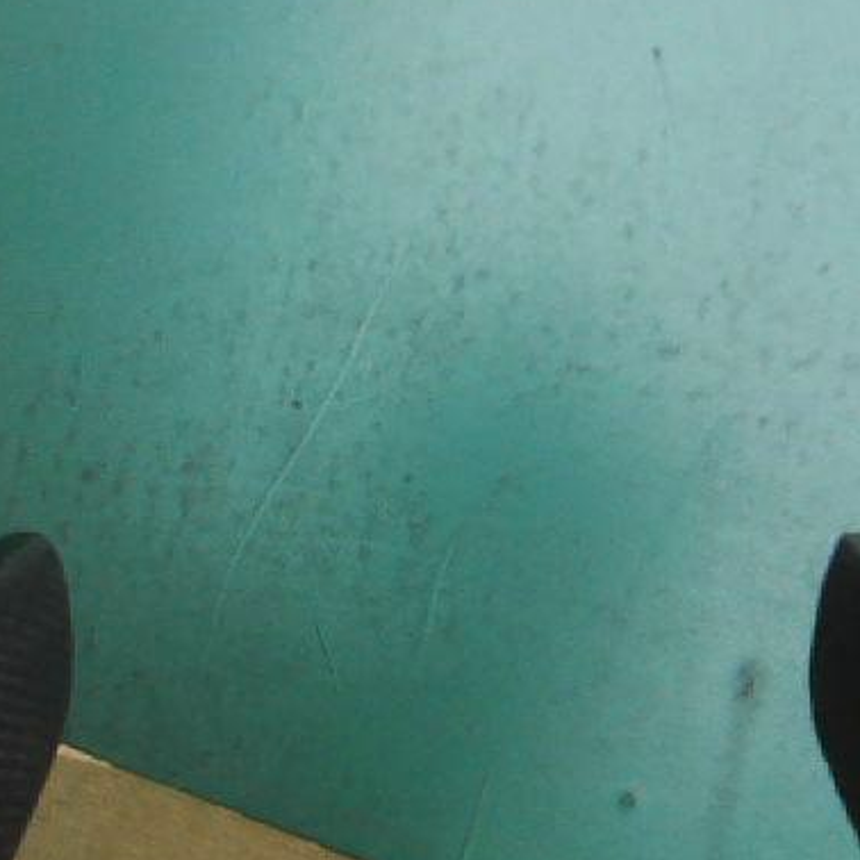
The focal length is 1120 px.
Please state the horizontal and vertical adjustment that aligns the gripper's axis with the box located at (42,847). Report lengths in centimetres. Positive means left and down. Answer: [+9.0, +13.3]
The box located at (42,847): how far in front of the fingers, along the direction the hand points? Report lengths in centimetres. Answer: 9.7
